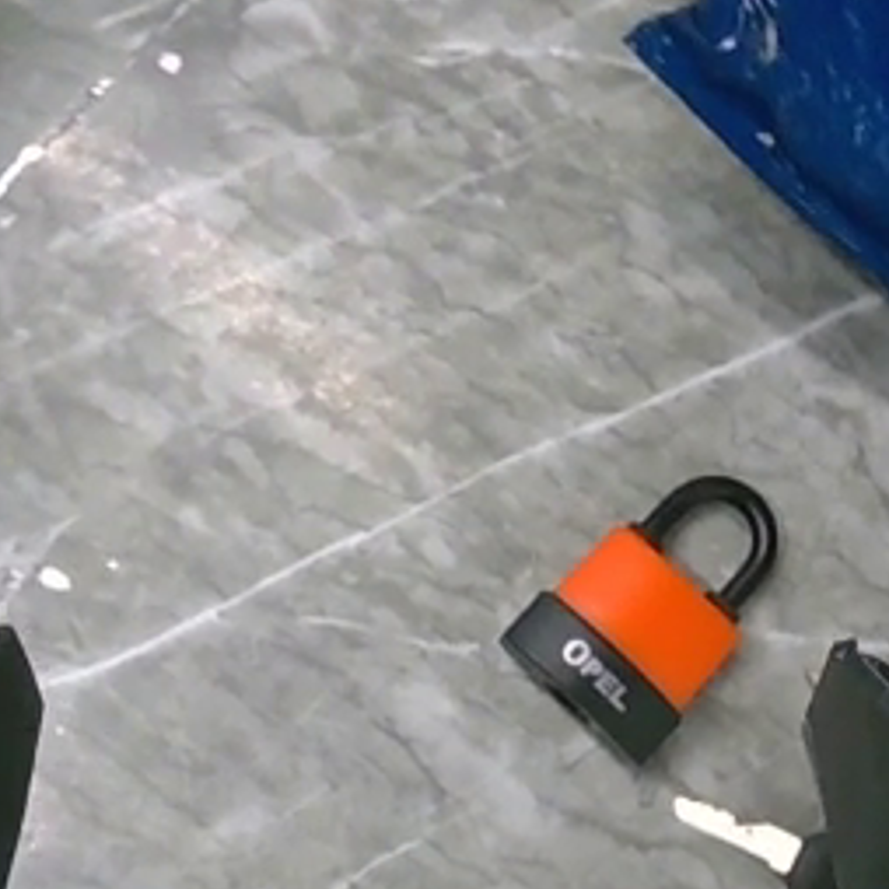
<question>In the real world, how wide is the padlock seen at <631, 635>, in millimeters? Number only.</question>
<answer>41</answer>
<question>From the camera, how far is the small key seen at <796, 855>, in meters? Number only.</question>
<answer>0.345</answer>
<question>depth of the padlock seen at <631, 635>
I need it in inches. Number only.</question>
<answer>13.0</answer>
